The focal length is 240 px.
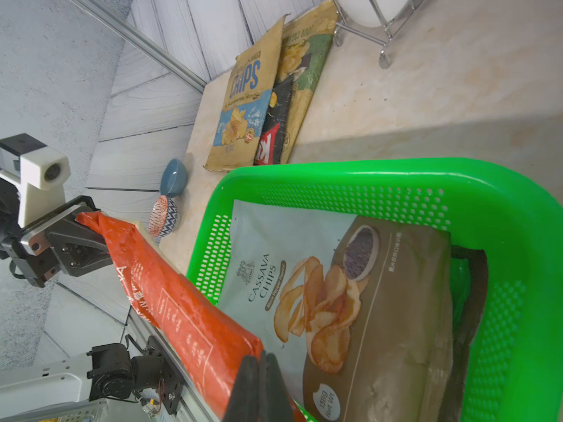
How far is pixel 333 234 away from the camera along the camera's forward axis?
0.26 m

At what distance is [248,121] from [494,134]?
361 mm

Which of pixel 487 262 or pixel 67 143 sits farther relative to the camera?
pixel 67 143

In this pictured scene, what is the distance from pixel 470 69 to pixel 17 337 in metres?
1.02

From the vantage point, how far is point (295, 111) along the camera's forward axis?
41.9 cm

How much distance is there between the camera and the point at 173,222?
1.999 ft

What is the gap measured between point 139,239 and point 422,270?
0.24m

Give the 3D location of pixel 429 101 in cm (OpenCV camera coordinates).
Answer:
(16.5, -11.5, 29.4)

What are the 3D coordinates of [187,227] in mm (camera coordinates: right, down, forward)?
(-253, 43, 603)

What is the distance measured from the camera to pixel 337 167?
9.30 inches

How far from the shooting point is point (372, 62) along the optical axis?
359 millimetres

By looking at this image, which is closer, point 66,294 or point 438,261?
point 438,261

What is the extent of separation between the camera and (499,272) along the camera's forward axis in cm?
17.9

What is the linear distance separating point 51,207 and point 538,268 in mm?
397

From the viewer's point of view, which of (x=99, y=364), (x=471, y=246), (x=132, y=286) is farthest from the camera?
(x=99, y=364)

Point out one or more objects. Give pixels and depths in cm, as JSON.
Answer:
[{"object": "patterned bowl", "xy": [164, 215], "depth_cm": 58.7}, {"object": "black bag", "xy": [276, 124], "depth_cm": 43.2}, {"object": "orange bag", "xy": [181, 314], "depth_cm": 12.9}]

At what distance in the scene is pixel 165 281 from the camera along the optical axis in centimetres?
15.0

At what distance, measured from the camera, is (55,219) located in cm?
23.0
